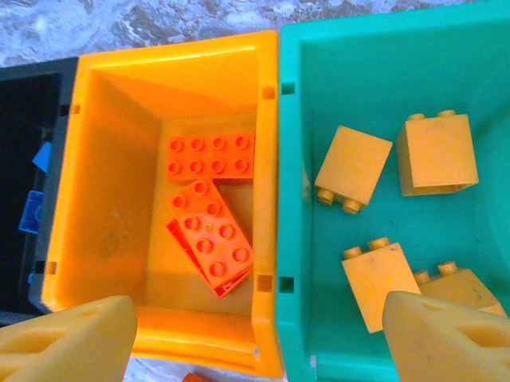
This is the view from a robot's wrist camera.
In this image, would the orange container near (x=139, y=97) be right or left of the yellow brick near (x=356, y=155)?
Left.

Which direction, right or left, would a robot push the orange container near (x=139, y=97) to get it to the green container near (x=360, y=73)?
Right.

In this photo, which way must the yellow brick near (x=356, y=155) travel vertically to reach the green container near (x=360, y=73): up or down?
Up.

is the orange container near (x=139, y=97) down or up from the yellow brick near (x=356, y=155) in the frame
Up.

